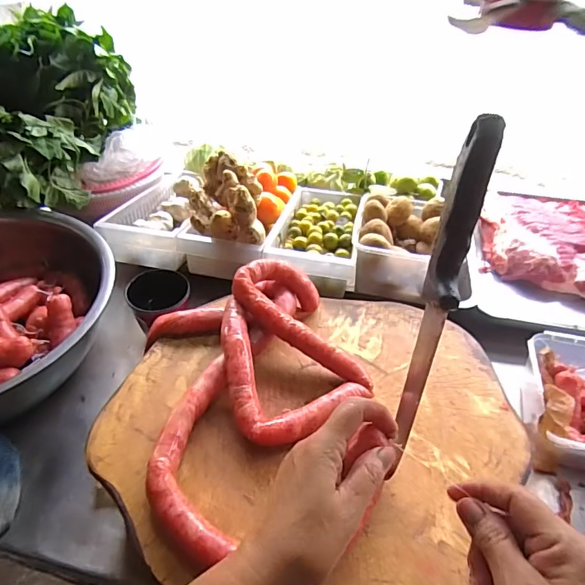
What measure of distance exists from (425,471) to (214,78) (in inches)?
97.32

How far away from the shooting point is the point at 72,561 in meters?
0.444

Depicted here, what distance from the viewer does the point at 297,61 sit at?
257.7cm

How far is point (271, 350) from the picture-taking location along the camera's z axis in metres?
0.529

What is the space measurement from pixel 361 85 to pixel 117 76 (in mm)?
2202

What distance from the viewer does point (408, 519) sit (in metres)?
0.398

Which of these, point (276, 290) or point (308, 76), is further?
point (308, 76)

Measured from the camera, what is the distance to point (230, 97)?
8.150 ft

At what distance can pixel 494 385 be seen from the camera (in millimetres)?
511

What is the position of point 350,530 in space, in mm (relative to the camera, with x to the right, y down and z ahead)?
(36, 148, 281)

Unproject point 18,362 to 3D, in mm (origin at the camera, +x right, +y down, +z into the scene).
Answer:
(-302, 77, 490)

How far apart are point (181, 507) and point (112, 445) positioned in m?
0.105

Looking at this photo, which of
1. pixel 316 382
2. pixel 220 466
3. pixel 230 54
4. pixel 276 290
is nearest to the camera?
pixel 220 466

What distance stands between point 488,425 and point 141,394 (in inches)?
14.42

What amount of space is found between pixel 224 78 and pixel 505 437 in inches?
96.51

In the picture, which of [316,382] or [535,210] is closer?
[316,382]

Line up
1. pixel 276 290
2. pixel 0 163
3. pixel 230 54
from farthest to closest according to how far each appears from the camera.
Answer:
pixel 230 54 > pixel 0 163 > pixel 276 290

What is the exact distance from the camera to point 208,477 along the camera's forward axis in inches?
16.37

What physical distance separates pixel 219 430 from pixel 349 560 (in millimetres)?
167

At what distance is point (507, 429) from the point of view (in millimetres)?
465

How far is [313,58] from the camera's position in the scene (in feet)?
8.595

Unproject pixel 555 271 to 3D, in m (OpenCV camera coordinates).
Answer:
(0.427, -0.034, 0.731)

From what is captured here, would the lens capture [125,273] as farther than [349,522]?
Yes
